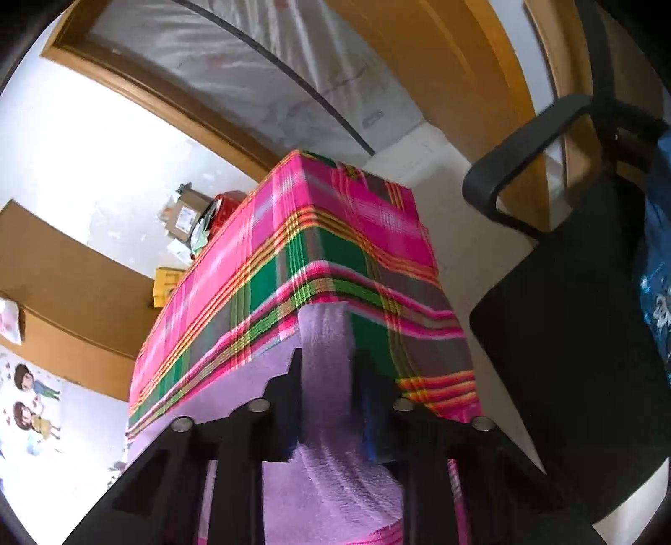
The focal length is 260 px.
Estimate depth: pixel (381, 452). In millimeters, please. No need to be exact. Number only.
64
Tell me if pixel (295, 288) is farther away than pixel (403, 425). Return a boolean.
True
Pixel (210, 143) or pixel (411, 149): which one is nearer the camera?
pixel (210, 143)
